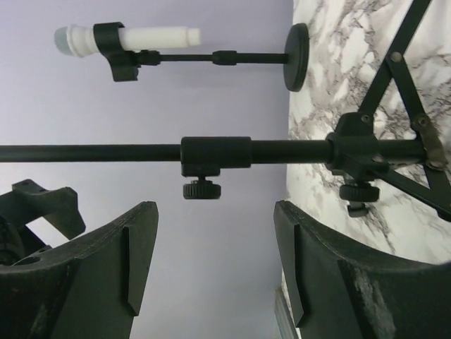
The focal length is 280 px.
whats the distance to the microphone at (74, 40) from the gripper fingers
The gap between the jaw tips and the microphone at (74, 40) is about 422mm.
